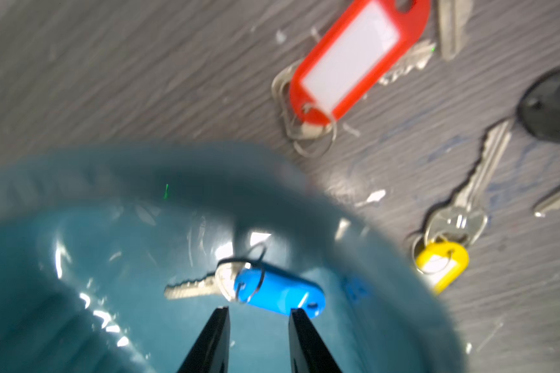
Printing this photo line by line beginning at the top, would the blue tag @ x=286, y=293 start printing later than the red-tagged key @ x=374, y=34? Yes.
Which side border of the image, right or left, has more space between it and the red-tagged key @ x=374, y=34? Left.
Sweeping across the picture rightward, which of the blue tag @ x=286, y=293 or the yellow tag @ x=442, y=260 gets touched last? The yellow tag.
Reading the picture like a line of English text, which of the blue tag @ x=286, y=293 or the yellow tag @ x=442, y=260 would you reach first? The blue tag.
Which thirds line would the red-tagged key @ x=374, y=34 have to cross the centre of the frame to reach: left or right? Left.
